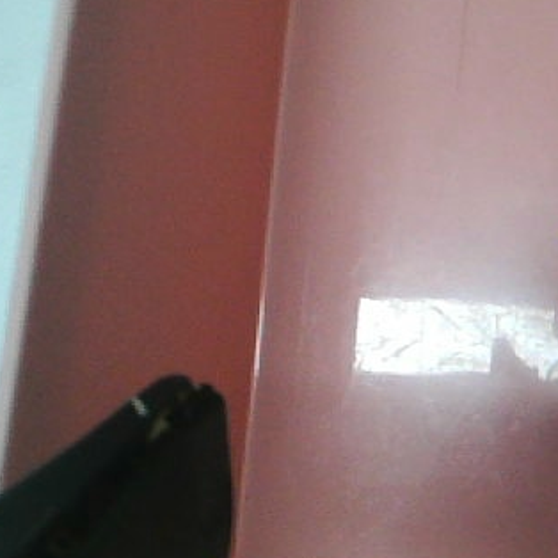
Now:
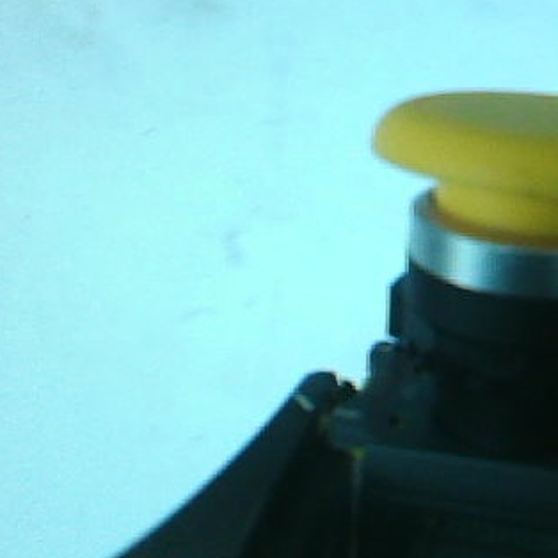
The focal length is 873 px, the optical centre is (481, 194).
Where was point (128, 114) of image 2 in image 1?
out of view
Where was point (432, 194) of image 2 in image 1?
moved
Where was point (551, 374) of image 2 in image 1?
moved
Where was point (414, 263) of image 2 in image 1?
moved
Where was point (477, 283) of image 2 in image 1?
moved
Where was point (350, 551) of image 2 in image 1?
on the gripper
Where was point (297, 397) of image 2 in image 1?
on the gripper
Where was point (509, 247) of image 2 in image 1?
moved
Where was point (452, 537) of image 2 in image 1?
moved
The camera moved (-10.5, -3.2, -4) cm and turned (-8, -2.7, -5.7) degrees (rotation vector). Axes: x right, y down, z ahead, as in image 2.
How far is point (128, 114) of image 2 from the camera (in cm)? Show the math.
Match in image 1: out of view, so can't triangulate
Depth ≈ 35.9 cm
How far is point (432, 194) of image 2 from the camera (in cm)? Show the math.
Match in image 1: it moved, so can't triangulate
Depth ≈ 10.3 cm
